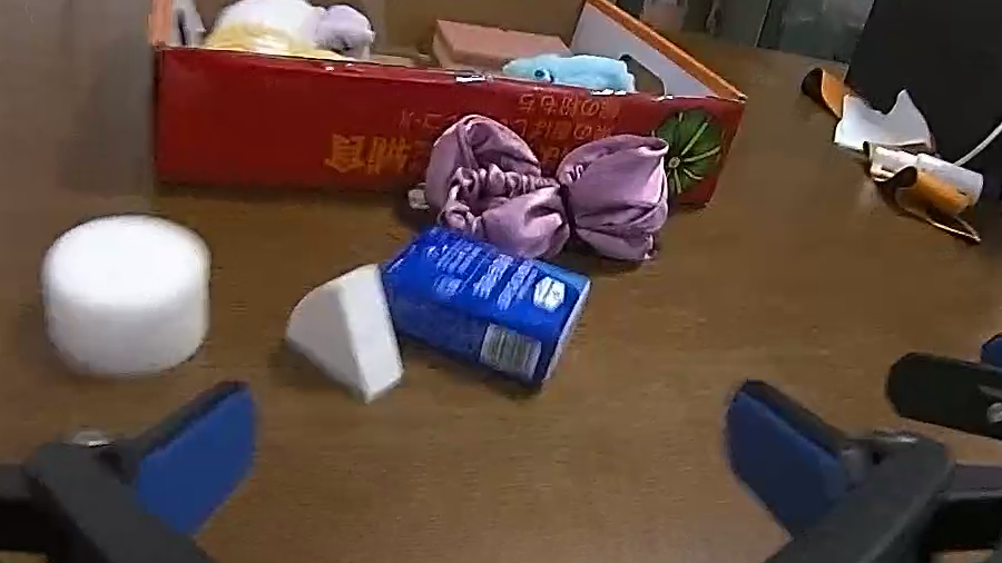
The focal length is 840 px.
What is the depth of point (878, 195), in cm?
59.2
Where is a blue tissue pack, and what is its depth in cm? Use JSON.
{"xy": [487, 305], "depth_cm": 30.7}
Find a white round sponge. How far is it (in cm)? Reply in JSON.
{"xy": [125, 296], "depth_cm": 25.6}
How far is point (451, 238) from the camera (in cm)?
34.5
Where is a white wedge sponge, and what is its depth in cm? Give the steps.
Location: (347, 328)
Opposite edges: (326, 281), (355, 396)
Size in the image = √((355 - 326)² + (396 - 281)²) = 119 px
Physical size ≈ 4.2 cm
Depth = focal length · physical size / size in the image = 840 · 4.2 / 119 = 29.6 cm
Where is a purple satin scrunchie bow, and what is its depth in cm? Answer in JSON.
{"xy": [556, 196], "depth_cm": 38.8}
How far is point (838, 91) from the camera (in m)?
0.788
